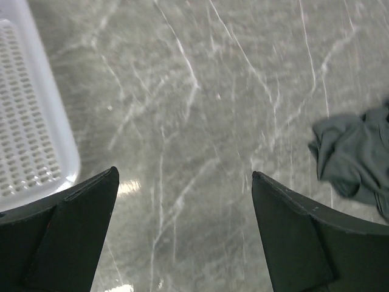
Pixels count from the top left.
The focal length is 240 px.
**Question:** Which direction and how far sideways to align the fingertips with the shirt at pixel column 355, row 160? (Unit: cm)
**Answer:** Right: 27 centimetres

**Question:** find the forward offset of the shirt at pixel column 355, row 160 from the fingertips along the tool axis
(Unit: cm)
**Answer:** 15 centimetres

